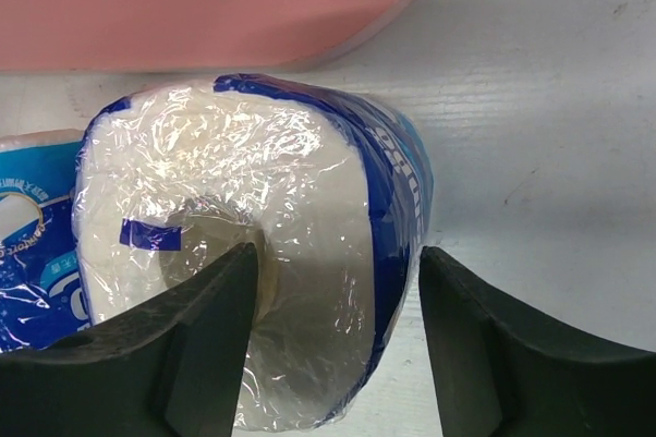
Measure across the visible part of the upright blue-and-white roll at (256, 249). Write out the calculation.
True span: about 10.4 cm
Opposite edges: (75, 198), (406, 293)
Apparent span = sqrt((406 - 75)^2 + (293 - 198)^2) = 344 px
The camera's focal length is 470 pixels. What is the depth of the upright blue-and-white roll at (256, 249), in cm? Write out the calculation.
Distance = focal length * true span / apparent span = 470 * 10.4 / 344 = 14.2 cm
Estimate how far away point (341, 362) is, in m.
0.13
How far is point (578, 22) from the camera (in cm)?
19.8
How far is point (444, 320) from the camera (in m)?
0.11
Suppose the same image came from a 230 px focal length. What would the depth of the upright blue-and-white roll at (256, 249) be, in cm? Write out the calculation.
Distance = focal length * true span / apparent span = 230 * 10.4 / 344 = 7.0 cm
